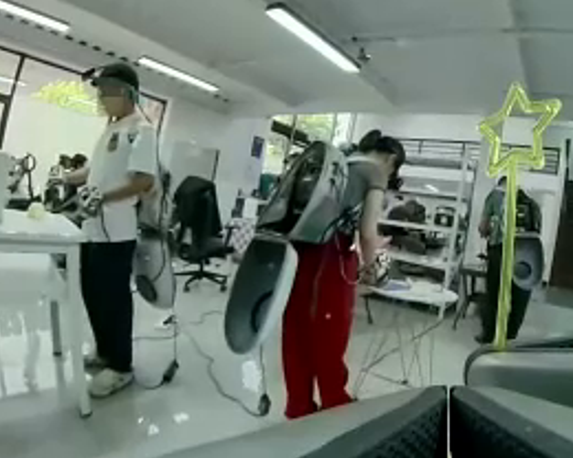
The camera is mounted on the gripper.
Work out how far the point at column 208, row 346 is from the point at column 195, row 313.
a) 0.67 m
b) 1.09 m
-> a
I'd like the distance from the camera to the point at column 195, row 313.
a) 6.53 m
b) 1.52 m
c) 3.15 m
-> c
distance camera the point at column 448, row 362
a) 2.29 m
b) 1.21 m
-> a
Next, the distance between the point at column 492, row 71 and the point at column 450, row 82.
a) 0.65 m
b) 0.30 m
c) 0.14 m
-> a
